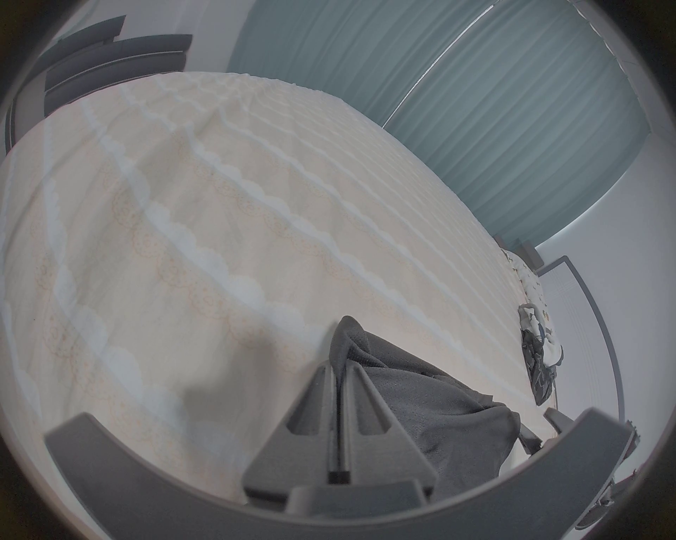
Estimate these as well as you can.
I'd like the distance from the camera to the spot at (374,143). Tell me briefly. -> It's 48.4 cm away.
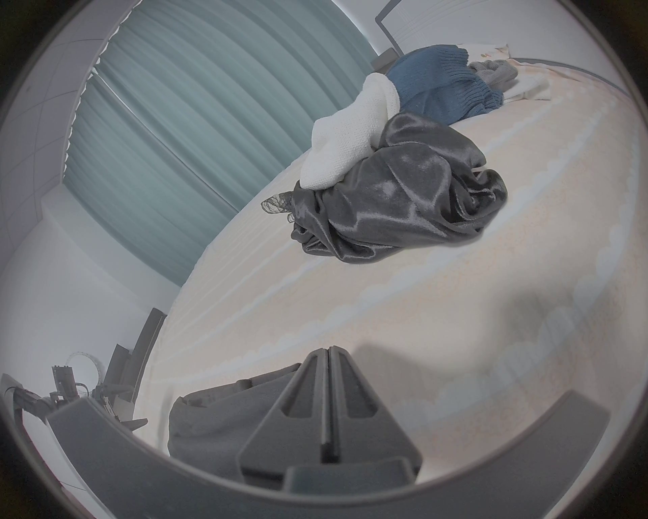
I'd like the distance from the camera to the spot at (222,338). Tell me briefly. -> It's 22.6 cm away.
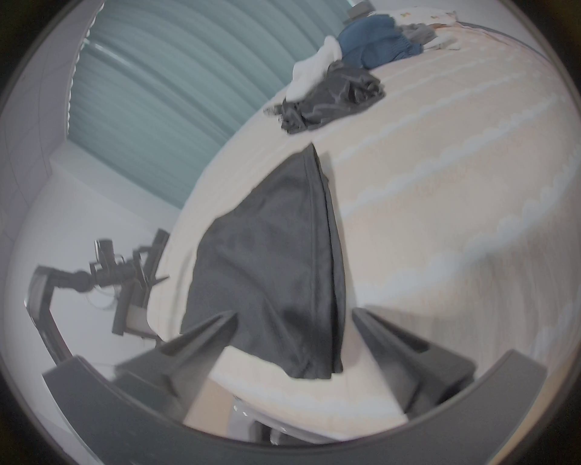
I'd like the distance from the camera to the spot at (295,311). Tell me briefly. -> It's 11.6 cm away.
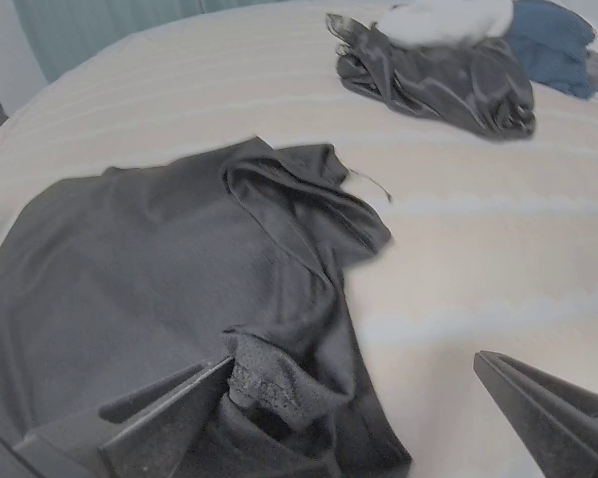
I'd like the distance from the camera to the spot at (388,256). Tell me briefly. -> It's 13.7 cm away.
